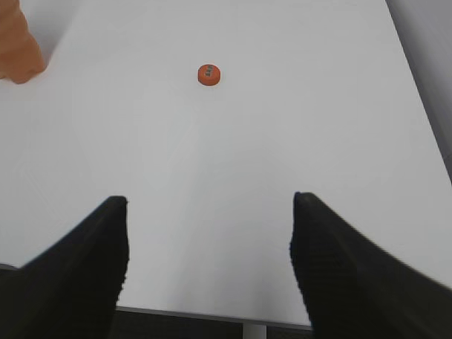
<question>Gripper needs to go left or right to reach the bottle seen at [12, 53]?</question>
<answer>left</answer>
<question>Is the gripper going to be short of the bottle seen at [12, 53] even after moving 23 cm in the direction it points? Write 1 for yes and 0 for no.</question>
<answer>1</answer>
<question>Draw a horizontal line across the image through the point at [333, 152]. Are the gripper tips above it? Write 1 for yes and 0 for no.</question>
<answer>0</answer>
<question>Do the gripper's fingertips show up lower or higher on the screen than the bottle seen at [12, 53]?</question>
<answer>lower</answer>
